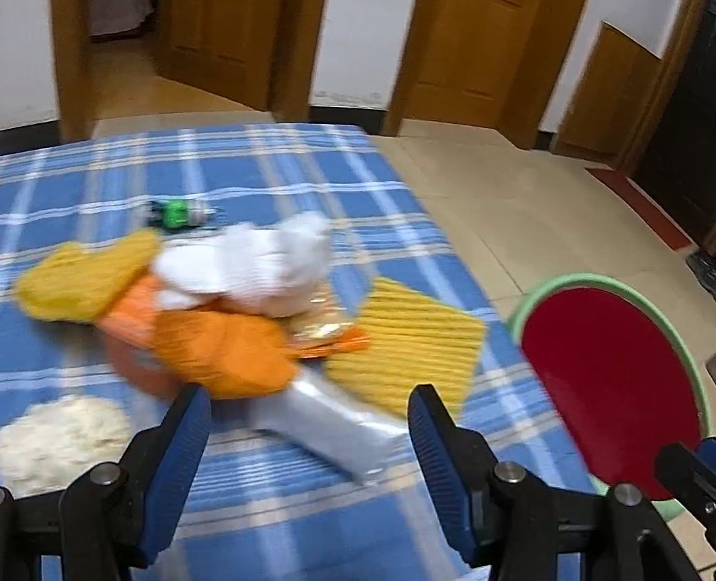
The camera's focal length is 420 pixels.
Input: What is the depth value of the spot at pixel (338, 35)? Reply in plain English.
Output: Relative to the camera, the spot at pixel (338, 35) sits at a depth of 54.2 in.
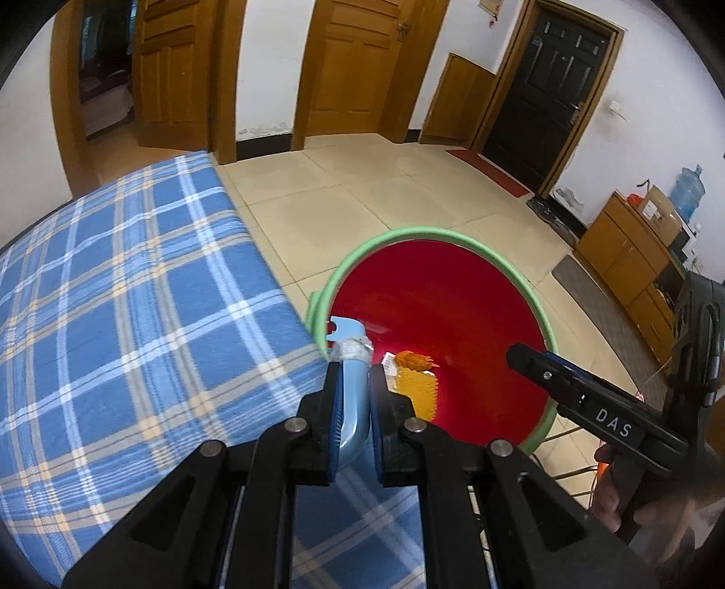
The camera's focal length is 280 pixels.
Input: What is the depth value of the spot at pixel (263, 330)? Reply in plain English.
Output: Relative to the camera, the spot at pixel (263, 330) sits at a depth of 6.6 in.
